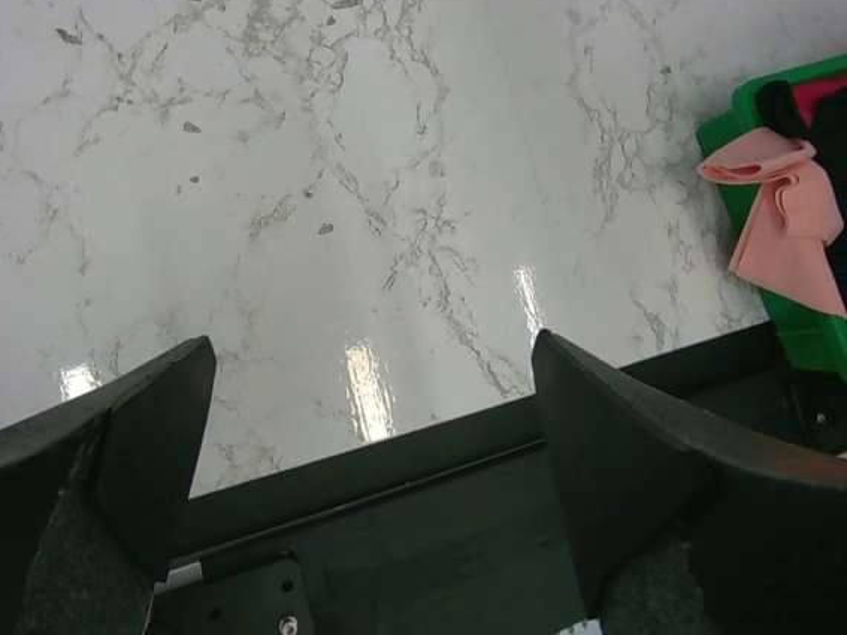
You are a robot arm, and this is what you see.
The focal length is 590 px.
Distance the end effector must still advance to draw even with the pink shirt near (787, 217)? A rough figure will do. Around 22 centimetres to go.
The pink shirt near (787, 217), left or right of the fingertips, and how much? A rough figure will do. 30 centimetres to the right to line up with the pink shirt near (787, 217).
